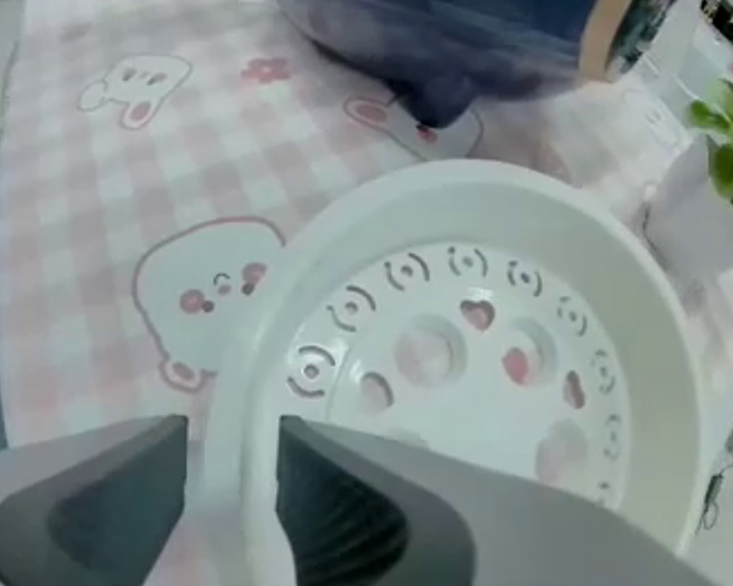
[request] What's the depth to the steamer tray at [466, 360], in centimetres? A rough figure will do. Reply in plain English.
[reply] 18 cm from the camera.
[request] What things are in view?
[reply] In view are a round white tray with cut-out holes, a pink and white checked cloth with cartoon animals, a dark blue object, a green plant in a white pot, and two gray gripper jaws.
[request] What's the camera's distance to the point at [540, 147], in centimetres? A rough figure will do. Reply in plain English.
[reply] I'd say 24 cm.
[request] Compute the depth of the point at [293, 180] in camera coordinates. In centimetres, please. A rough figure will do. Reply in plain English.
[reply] Maybe 18 cm.
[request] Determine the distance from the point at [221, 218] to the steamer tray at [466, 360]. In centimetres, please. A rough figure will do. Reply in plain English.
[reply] Around 15 cm.
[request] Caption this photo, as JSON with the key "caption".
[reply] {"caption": "A gripper reaches toward a round white perforated tray on a pink checked cartoon cloth."}
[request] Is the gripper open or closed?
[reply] The gripper is open, with a gap between its two jaws.
